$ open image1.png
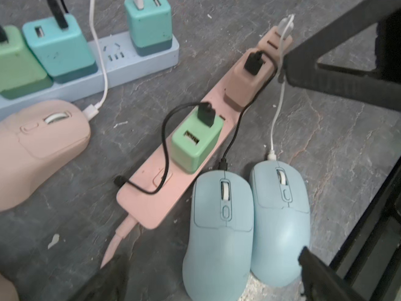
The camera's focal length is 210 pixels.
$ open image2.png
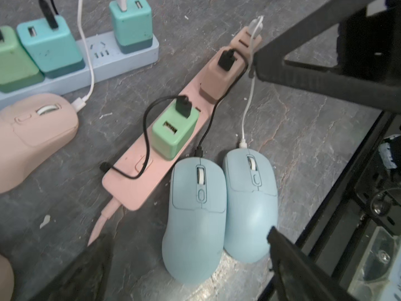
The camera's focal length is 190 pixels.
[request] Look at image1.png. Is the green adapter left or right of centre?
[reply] left
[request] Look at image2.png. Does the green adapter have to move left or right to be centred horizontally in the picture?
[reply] right
